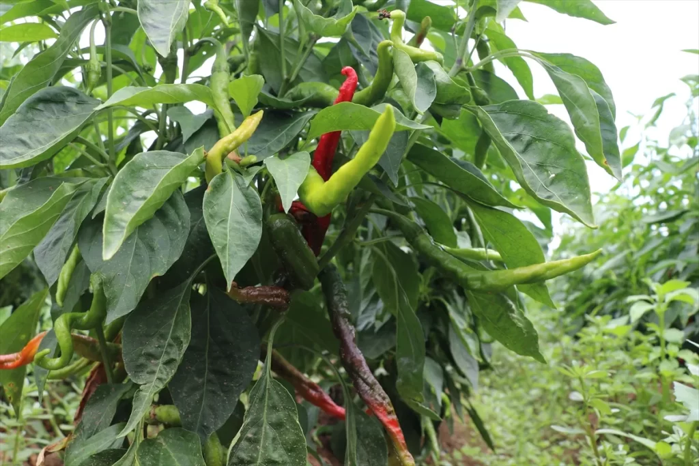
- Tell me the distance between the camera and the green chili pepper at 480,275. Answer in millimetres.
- About 572 millimeters.
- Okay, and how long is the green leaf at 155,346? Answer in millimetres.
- About 112 millimeters.
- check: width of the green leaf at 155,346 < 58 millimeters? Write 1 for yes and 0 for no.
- 1
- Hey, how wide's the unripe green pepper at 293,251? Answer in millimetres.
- About 22 millimeters.
